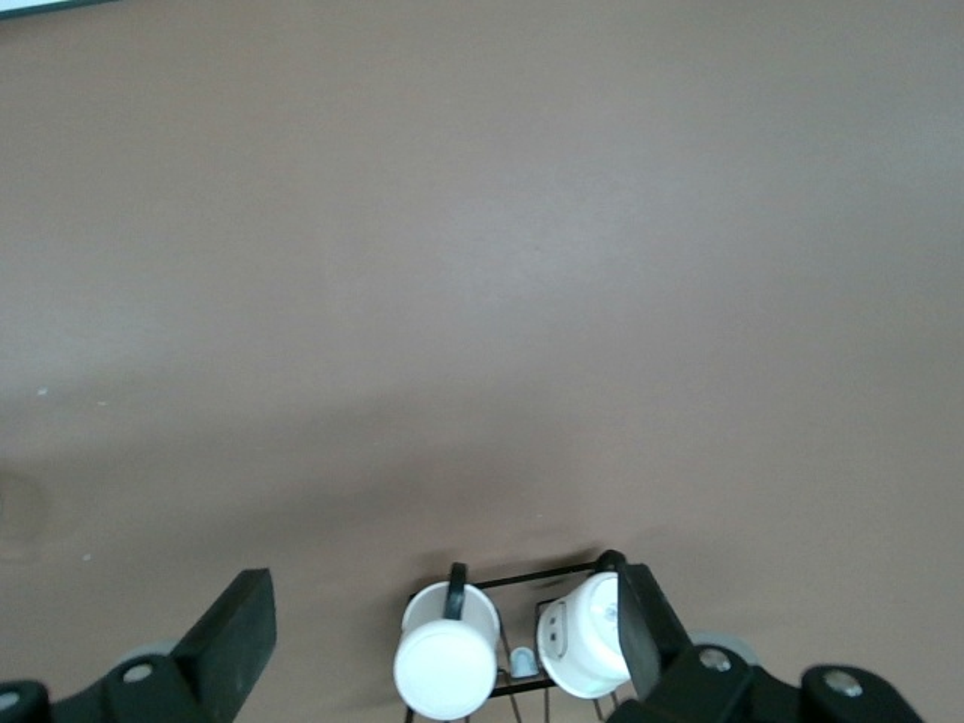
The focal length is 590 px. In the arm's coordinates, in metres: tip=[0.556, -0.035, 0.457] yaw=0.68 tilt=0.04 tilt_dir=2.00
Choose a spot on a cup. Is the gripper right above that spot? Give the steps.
Cup: at (446, 666)
Where the gripper would land: (467, 386)
Error right in the image ≈ -0.021 m
Error up in the image ≈ -0.229 m
Image right, in the arm's axes = (cos(yaw), sin(yaw)) = (cos(0.68), sin(0.68)) = (0.778, 0.629)
Image up, in the arm's axes = (-sin(yaw), cos(yaw)) = (-0.629, 0.778)
Move = error right * image right + error up * image up = -0.021 * (0.778, 0.629) + (-0.229) * (-0.629, 0.778) = (0.128, -0.191) m
Goal = tip + move = (0.556, -0.035) + (0.128, -0.191) = (0.684, -0.226) m
Length of the move = sqrt(0.128^2 + (-0.191)^2) = 0.230 m
Lined up (within 0.02 m)? 0.230 >= 0.02, so no
